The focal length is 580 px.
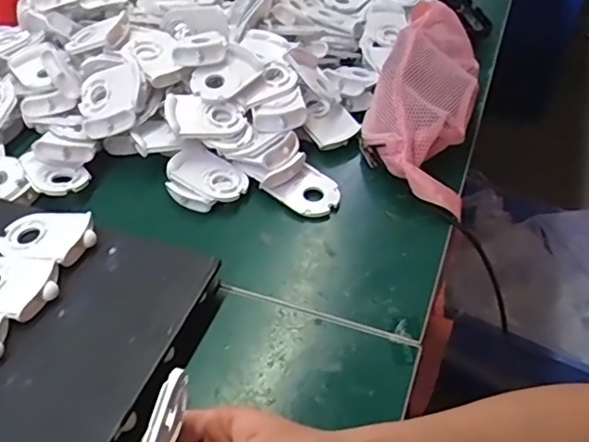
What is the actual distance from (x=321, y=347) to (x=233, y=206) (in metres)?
0.20

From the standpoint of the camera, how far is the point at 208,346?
487 mm

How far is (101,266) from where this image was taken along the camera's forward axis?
1.678 ft

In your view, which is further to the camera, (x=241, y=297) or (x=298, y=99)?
(x=298, y=99)

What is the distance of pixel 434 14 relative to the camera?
73.4 centimetres

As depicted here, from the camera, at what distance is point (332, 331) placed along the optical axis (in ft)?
1.62

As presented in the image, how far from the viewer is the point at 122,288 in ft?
1.61

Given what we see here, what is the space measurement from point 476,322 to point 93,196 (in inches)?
30.88

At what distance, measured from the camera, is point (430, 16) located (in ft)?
2.38

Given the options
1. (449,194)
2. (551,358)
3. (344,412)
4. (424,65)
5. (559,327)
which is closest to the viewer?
(344,412)

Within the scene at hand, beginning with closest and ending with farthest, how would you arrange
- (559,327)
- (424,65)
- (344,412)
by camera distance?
(344,412) → (424,65) → (559,327)

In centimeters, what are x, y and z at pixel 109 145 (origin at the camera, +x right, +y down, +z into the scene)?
(-21.5, -8.8, 67.1)

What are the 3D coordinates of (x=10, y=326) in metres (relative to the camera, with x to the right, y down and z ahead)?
(-0.227, 0.085, 0.462)

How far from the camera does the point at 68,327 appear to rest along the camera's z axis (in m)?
0.46

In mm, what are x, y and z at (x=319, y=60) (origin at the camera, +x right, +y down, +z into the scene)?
(32, -203, 729)

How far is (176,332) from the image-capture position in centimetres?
46.2

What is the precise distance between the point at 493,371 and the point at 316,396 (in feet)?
2.55

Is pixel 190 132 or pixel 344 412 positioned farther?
pixel 190 132

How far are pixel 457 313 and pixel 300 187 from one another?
630 mm

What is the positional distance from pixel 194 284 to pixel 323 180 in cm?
19.4

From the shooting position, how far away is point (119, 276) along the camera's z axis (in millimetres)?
501

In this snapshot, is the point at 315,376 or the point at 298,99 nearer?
the point at 315,376

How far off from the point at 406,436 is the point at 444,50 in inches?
19.11
